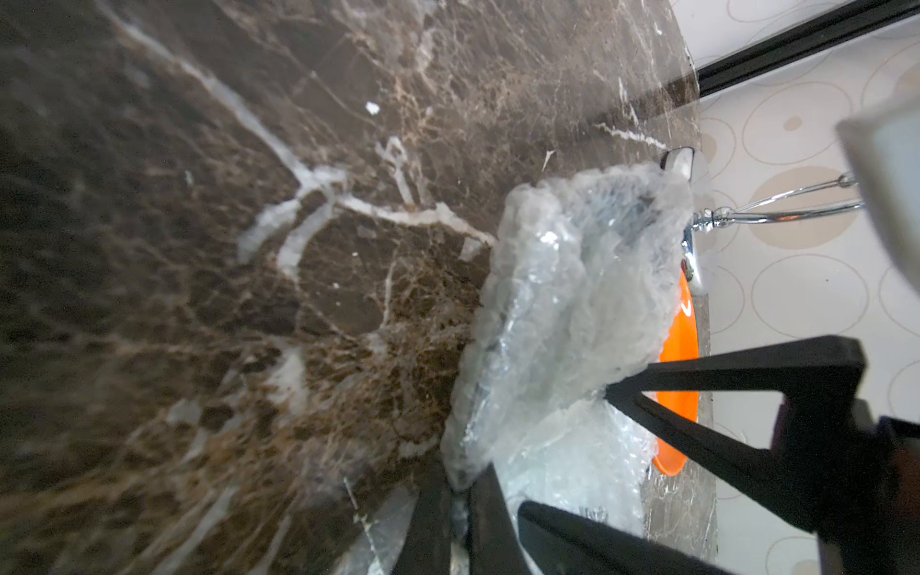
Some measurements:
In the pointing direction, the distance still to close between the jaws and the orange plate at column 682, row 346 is 6.7 inches.
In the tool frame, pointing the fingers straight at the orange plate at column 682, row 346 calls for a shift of 7.9 inches to the right and 3.3 inches down.
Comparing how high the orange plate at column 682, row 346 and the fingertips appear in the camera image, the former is higher.
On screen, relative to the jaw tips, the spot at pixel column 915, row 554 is lower.
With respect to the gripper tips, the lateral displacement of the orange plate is 7.9 inches to the right.
